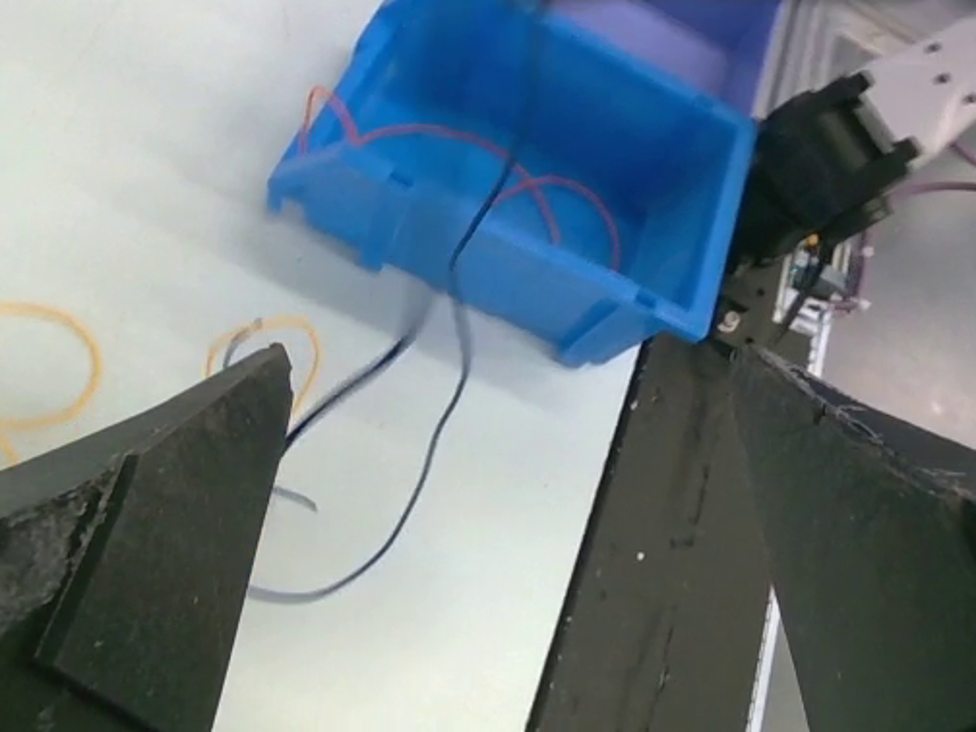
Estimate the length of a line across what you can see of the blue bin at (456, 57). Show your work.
True span ≈ 17.1 cm
Edge pixels: (468, 300), (591, 33)
Span in the image = √((591 - 468)² + (300 - 33)²) = 294 px
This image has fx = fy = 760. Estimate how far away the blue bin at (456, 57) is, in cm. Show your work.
Depth = focal length × true span / span in the image = 760 × 17.1 / 294 = 44.2 cm
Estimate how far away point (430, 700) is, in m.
0.381
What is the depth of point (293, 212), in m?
0.458
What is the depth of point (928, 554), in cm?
8.0
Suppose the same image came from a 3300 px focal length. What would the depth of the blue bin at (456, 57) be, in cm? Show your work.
Depth = focal length × true span / span in the image = 3300 × 17.1 / 294 = 191.9 cm
